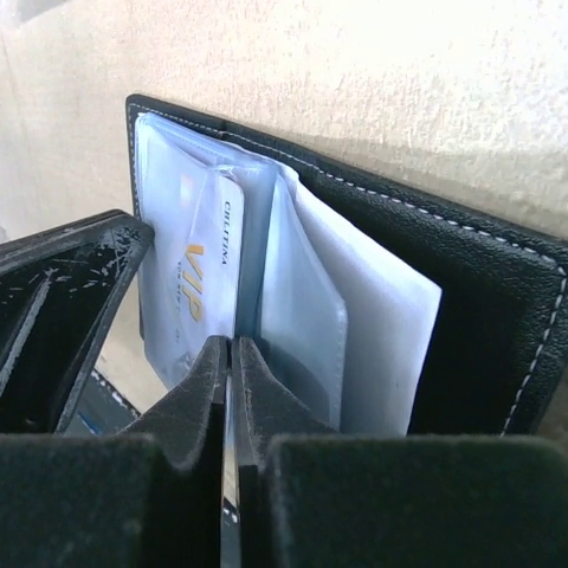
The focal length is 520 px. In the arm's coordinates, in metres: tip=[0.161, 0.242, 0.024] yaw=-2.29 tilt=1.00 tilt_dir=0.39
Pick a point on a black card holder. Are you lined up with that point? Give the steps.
Black card holder: at (520, 278)
Where the gripper would land if lowered straight down: (275, 326)
Error right in the image ≈ 0.067 m
Error up in the image ≈ 0.047 m
Image right, in the arm's axes = (cos(yaw), sin(yaw)) = (cos(-2.29), sin(-2.29)) = (-0.659, -0.752)
Image up, in the arm's axes = (-sin(yaw), cos(yaw)) = (0.752, -0.659)
Move = error right · image right + error up · image up = 0.067 · (-0.659, -0.752) + 0.047 · (0.752, -0.659) = (-0.009, -0.081) m
Target = tip + move = (0.161, 0.242) + (-0.009, -0.081) = (0.152, 0.161) m
Length of the move = √((-0.009)² + (-0.081)²) = 0.081 m
Lined up (within 0.02 m)? 0.081 ≥ 0.02, so no
